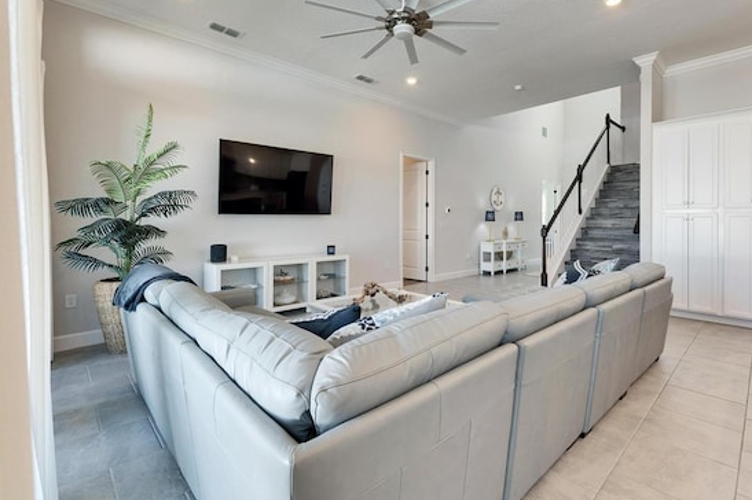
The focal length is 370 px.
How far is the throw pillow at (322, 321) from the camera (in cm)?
176.2
